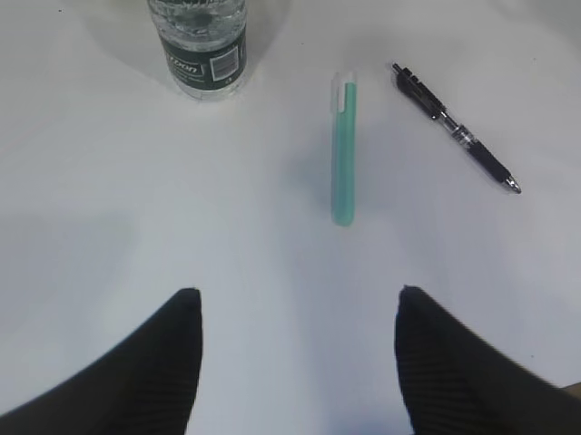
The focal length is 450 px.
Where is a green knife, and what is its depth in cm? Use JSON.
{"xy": [344, 149], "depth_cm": 35.5}
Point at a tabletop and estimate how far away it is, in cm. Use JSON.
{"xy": [137, 227], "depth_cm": 33.5}
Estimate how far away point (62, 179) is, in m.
0.337
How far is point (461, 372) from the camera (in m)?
0.079
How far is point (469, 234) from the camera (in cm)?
35.9
